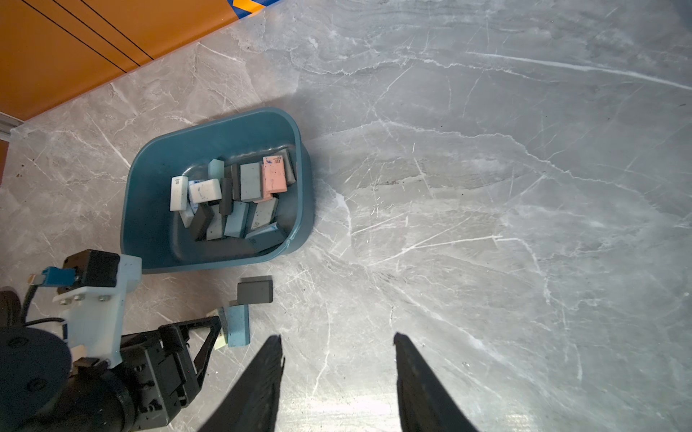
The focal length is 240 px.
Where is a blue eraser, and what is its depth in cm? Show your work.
Location: (267, 236)
Edges: (251, 242), (283, 230)
Size in pixels = sqrt((283 - 251)^2 + (242 - 230)^2) = 34 px
Real size: about 4.3 cm
Distance from the camera = focal length * real size / size in pixels = 240 * 4.3 / 34 = 30.4 cm
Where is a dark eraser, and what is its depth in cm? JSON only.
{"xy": [253, 291], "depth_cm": 30.0}
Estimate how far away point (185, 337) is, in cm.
23.1
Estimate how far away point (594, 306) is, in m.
0.218
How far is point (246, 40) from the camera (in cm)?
40.3
